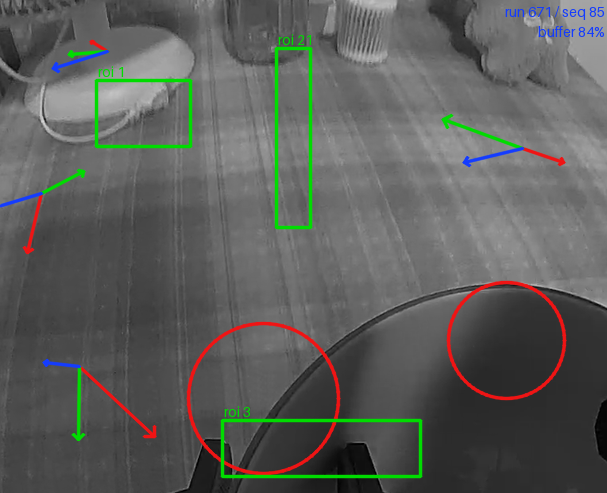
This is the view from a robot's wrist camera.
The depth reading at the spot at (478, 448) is one hundred twenty-two millimetres.
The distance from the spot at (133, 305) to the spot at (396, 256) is one hundred sixty-seven millimetres.
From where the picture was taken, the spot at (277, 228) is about three hundred twenty-two millimetres away.
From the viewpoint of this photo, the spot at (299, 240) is three hundred sixteen millimetres away.
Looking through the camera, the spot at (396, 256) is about three hundred thirteen millimetres away.
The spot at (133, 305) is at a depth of two hundred seventy-six millimetres.
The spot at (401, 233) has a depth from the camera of three hundred twenty-seven millimetres.
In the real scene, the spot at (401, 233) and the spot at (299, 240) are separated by seventy millimetres, point to point.
